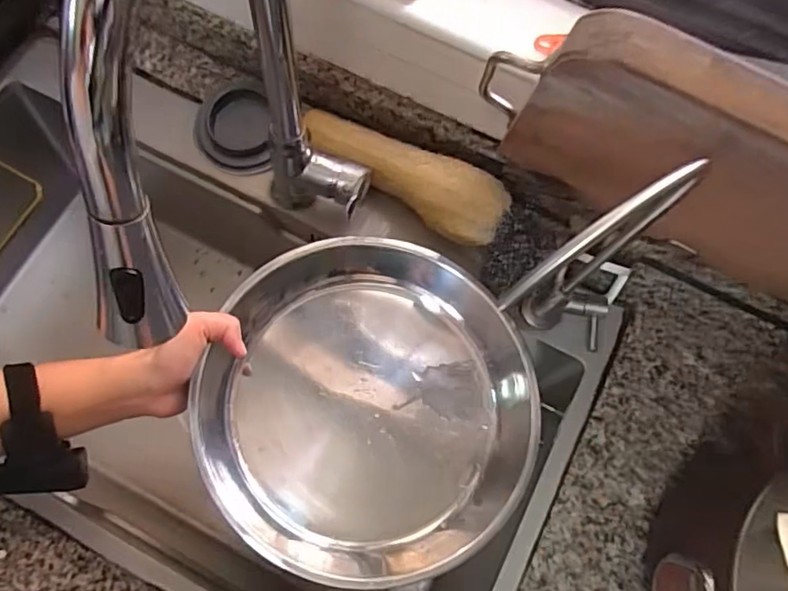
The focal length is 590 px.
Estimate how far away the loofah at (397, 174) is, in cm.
58.4
